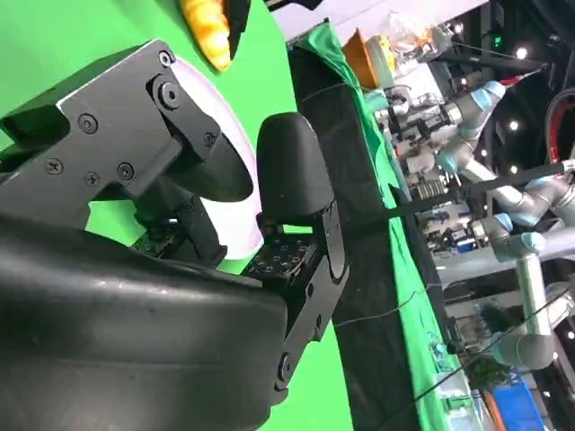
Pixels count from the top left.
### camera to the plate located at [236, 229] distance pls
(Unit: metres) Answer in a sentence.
The estimated depth of the plate located at [236, 229] from the camera is 0.342 metres.

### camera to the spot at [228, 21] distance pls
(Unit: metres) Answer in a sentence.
The estimated depth of the spot at [228, 21] from the camera is 0.409 metres.

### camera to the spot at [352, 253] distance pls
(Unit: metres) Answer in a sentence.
The estimated depth of the spot at [352, 253] from the camera is 1.016 metres.

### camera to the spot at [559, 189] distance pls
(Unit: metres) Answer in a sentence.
The estimated depth of the spot at [559, 189] from the camera is 1.328 metres.

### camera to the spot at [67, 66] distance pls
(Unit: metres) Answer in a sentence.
The estimated depth of the spot at [67, 66] from the camera is 0.240 metres.

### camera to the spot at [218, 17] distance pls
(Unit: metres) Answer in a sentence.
The estimated depth of the spot at [218, 17] from the camera is 0.401 metres.

